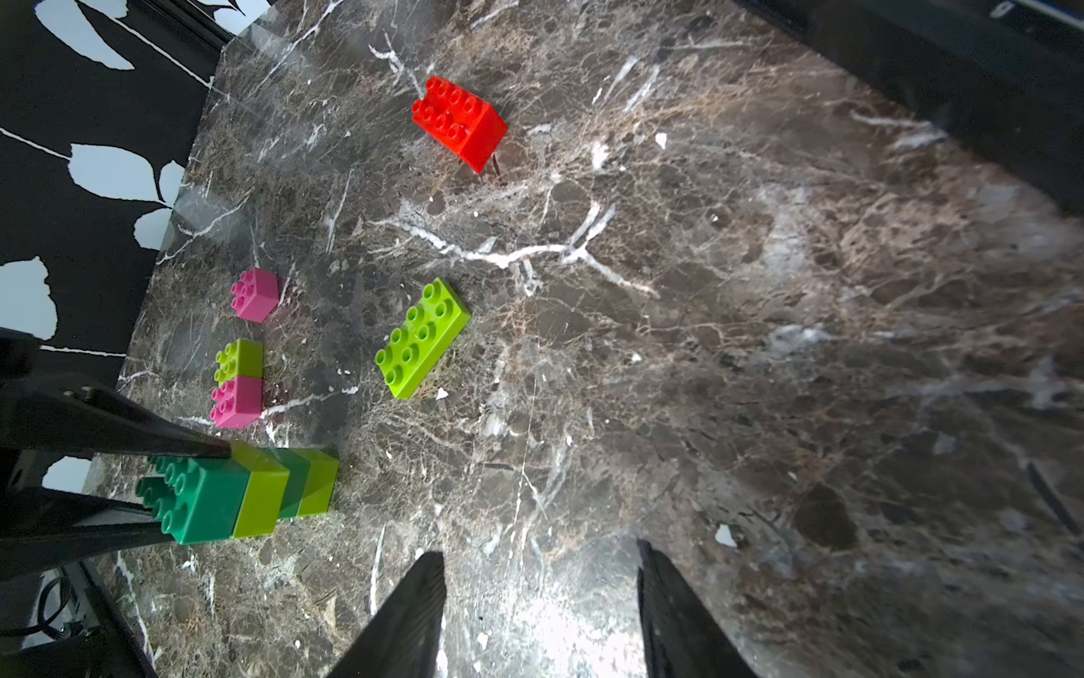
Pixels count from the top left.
**Question:** To push the single pink brick at column 255, row 295 off the nearer of the photo's left and right edges, which side of it do I poke, right or left?
1) right
2) left
**Answer:** 1) right

**Question:** If I exchange the positions of the long lime brick at column 422, row 337 and the single pink brick at column 255, row 295, which way does the long lime brick at column 422, row 337 travel in this photo, left or right?
1) left
2) right
**Answer:** 1) left

**Question:** Suppose someone insists the single pink brick at column 255, row 295 is not farther from the camera than the long lime brick at column 422, row 337. Are they right or wrong?
1) right
2) wrong
**Answer:** 2) wrong

